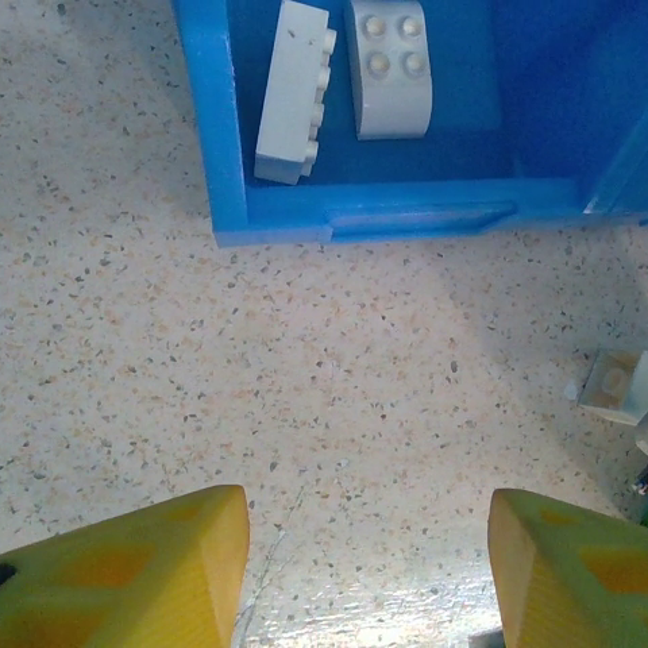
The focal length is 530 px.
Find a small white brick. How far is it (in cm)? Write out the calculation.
Position in the image: (385, 33)
Endpoints: (351, 72), (428, 64)
Size in pixels = sqrt((428 - 351)**2 + (72 - 64)**2) = 77 px
True size ~ 3.4 cm
Depth = focal length * true size / size in pixels = 530 * 3.4 / 77 = 23.4 cm
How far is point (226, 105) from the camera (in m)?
0.14
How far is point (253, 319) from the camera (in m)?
0.23
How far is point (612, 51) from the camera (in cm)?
18.3
